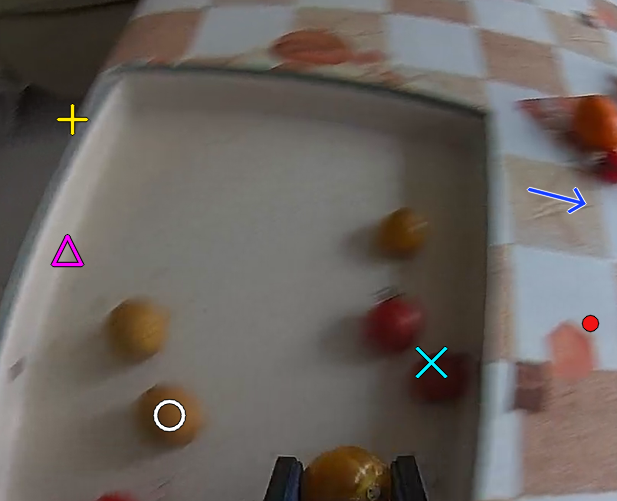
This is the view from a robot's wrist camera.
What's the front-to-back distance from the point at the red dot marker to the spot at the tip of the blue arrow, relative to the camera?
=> 0.034 meters
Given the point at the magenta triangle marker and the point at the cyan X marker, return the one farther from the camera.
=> the point at the magenta triangle marker
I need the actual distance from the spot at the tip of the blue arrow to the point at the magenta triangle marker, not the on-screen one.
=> 0.289 meters
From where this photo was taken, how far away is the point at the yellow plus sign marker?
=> 1.032 meters
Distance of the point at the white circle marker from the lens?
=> 0.167 meters
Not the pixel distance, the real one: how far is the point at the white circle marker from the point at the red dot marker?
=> 0.207 meters
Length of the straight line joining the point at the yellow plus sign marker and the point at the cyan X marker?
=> 1.121 meters
